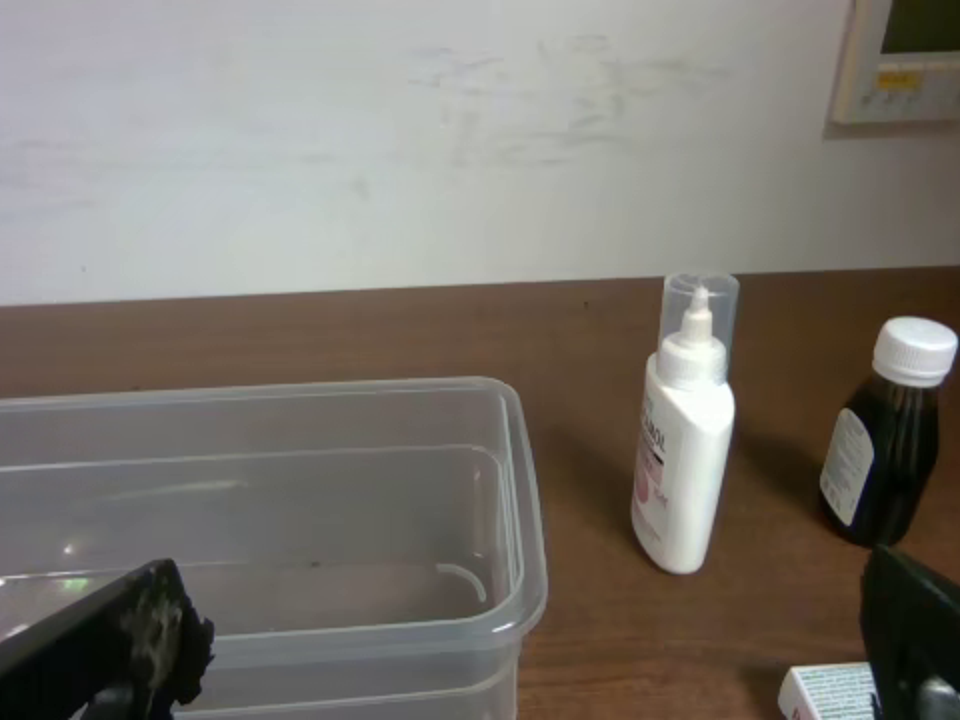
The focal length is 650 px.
will need to grip the white bottle, how wide is it
a) 3.8 centimeters
b) 2.4 centimeters
-> a)
Quick one: depth of the white bottle?
a) 12.3 centimeters
b) 27.0 centimeters
-> b)
How far are the white bottle @ 689,407 and the white cap @ 915,351 from each other?
a) 62.9 centimeters
b) 10.5 centimeters
c) 34.6 centimeters
d) 19.1 centimeters
-> b)
